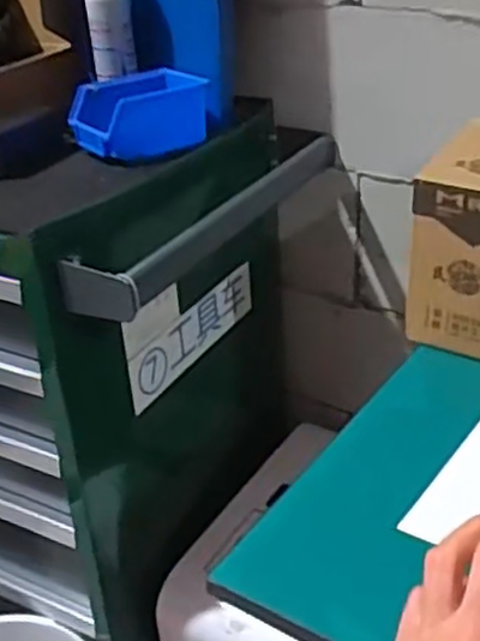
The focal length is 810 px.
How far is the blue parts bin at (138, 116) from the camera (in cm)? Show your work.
Opposite edges: (69, 127), (208, 100)
Actual size ≈ 16.3 cm
Size in the image = sqrt((208 - 69)^2 + (127 - 100)^2) = 142 px
Depth = focal length * actual size / size in the image = 810 * 16.3 / 142 = 93.0 cm
